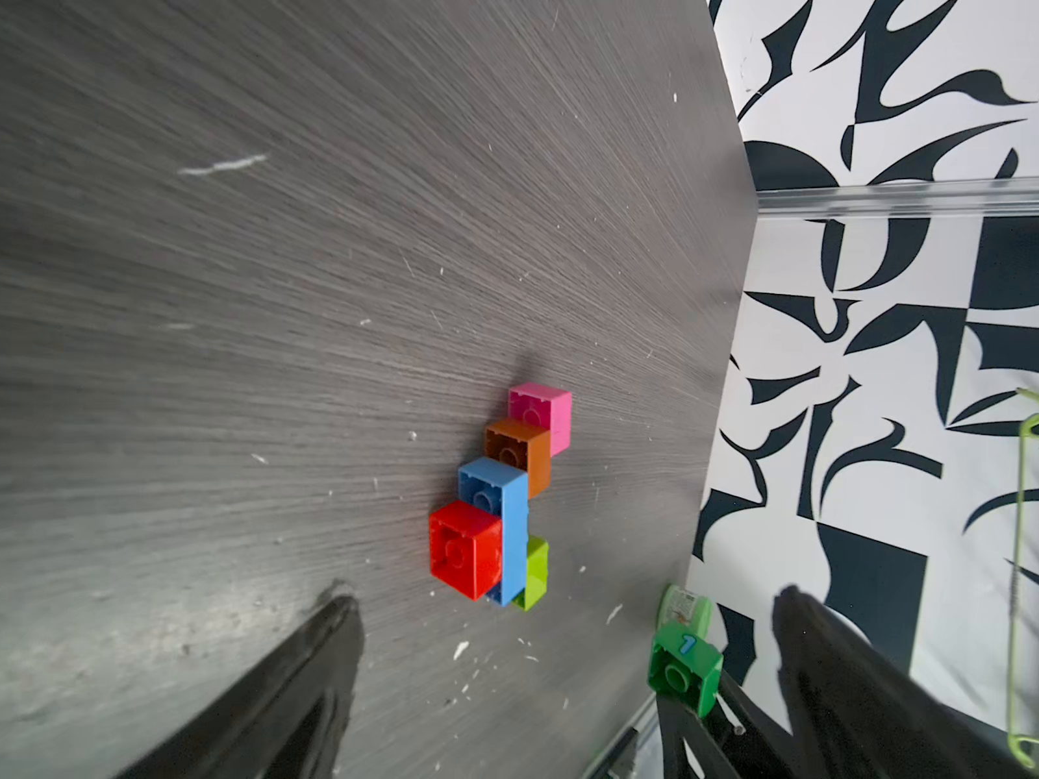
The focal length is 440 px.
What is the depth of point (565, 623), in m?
0.358
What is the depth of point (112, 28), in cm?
10.5
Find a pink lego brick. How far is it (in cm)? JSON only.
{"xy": [541, 404], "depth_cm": 24.0}
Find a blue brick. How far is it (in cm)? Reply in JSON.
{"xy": [493, 485], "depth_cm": 21.2}
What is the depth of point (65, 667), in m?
0.114
